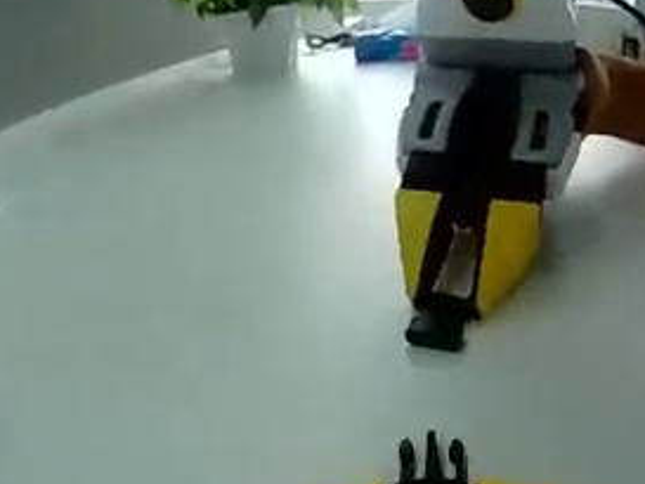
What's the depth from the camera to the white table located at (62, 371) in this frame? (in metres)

0.198 m

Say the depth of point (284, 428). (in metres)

0.159 m

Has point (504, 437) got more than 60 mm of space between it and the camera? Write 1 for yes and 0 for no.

1

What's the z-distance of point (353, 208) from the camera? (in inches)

12.2 in

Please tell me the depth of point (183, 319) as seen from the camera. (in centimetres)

22.3 cm

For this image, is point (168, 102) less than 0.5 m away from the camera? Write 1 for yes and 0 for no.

0

